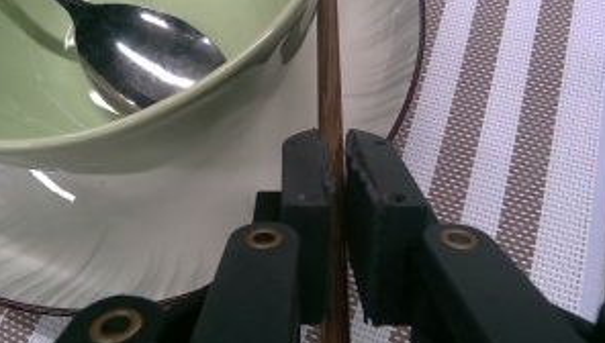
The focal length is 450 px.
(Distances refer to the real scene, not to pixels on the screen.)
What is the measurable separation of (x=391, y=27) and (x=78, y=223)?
116mm

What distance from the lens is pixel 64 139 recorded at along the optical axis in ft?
0.255

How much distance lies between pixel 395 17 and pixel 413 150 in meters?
0.044

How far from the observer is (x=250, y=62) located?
82 mm

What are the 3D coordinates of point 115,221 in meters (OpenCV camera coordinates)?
(-0.058, 0.015, 0.138)

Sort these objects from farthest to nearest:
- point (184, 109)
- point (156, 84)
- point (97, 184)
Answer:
point (97, 184) → point (156, 84) → point (184, 109)

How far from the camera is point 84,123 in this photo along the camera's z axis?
144 mm

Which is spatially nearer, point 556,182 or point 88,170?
point 88,170

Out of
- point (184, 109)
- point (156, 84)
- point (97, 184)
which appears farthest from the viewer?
point (97, 184)

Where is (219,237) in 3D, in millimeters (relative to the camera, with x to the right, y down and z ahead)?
(-25, 20, 133)

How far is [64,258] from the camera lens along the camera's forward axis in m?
0.128

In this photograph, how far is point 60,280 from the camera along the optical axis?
12.1 cm

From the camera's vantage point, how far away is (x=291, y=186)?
77 mm

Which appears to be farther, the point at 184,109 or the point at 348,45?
the point at 348,45

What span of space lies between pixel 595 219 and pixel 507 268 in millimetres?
99

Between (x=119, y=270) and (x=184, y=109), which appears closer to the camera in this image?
(x=184, y=109)

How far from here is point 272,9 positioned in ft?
0.480

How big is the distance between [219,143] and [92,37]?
50 mm

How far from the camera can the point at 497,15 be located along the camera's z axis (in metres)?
0.166

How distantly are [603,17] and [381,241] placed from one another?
0.152m

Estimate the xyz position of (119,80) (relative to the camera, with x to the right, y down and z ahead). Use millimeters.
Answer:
(-52, -26, 123)

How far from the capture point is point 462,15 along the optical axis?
0.167 meters

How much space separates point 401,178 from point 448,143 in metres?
0.079
